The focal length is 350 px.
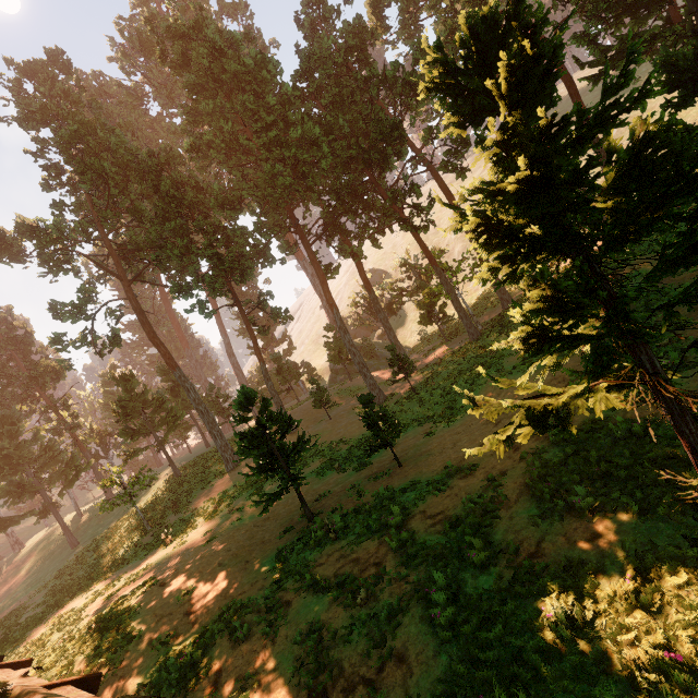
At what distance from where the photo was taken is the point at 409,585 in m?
8.20

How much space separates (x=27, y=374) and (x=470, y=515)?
1691 inches

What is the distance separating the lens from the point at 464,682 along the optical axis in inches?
228

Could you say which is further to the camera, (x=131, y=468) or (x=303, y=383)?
(x=131, y=468)

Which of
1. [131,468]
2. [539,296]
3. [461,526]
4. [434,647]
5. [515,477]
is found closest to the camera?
[539,296]

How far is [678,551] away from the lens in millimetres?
5570

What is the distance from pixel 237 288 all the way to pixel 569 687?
2022 inches

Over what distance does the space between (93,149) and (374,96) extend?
2100cm

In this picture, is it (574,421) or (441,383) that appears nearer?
(574,421)

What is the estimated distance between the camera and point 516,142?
4.38 meters

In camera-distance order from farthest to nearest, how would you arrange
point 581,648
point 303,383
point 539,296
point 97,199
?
1. point 303,383
2. point 97,199
3. point 581,648
4. point 539,296

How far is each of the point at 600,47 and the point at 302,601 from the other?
33.3 m

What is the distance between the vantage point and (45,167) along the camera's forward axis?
27.8 metres

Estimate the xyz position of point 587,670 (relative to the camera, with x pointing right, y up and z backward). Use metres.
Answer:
(3.45, -4.65, -5.05)

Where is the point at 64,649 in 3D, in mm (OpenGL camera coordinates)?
(-10615, -11226, -13039)

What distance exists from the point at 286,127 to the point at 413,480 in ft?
75.7

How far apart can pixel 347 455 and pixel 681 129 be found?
19.9 metres

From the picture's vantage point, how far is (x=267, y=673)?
810 centimetres

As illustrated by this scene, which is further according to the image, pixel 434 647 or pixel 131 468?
pixel 131 468

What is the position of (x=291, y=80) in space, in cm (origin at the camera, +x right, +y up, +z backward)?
(-423, 1985, -2577)

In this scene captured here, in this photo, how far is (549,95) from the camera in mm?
4582

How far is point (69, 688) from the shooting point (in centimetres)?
562

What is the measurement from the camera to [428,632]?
6.88 metres
